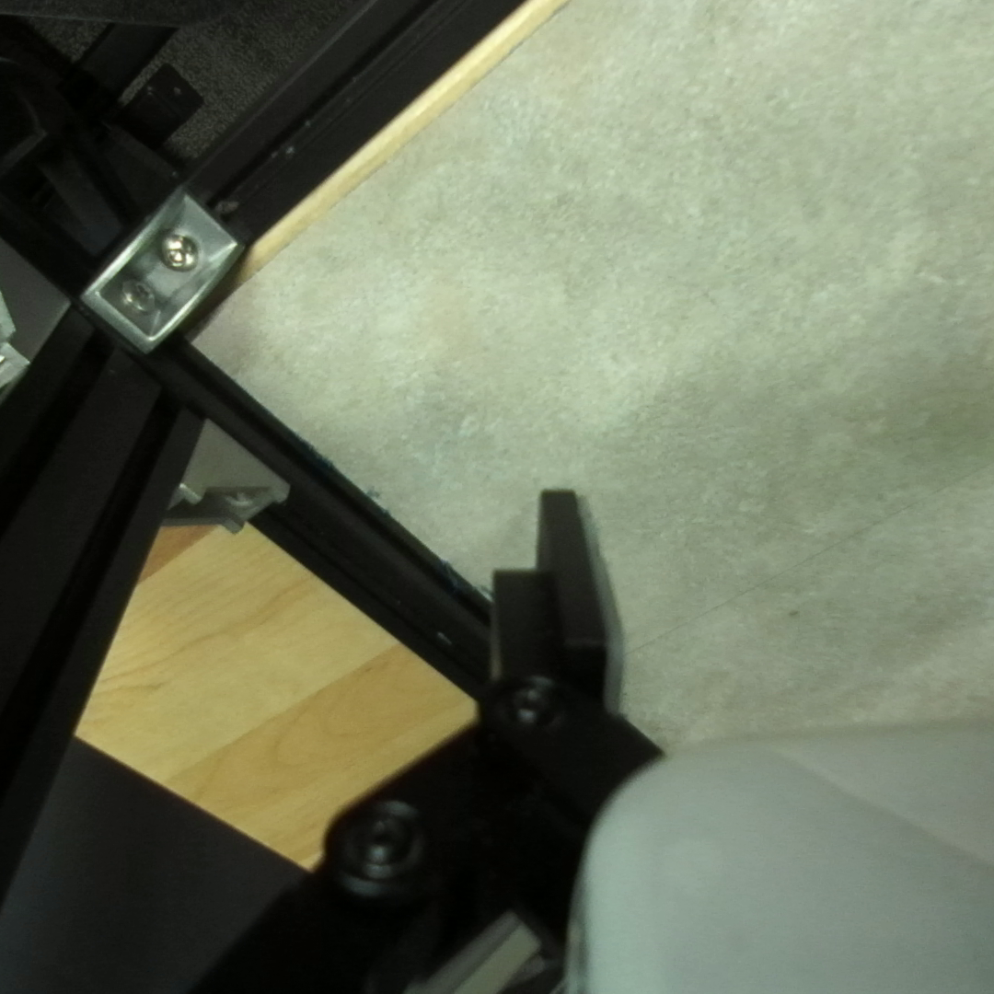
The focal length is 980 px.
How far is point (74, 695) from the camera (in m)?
0.170
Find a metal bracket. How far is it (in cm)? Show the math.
Position in the image: (176, 257)
Edges: (113, 326), (214, 217)
Span in the image = √((214 − 113)² + (326 − 217)²) = 149 px
True span ≈ 3.4 cm
Depth = focal length × true span ÷ span in the image = 980 × 3.4 ÷ 149 = 22.4 cm
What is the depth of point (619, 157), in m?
0.219
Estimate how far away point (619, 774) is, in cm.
8.8
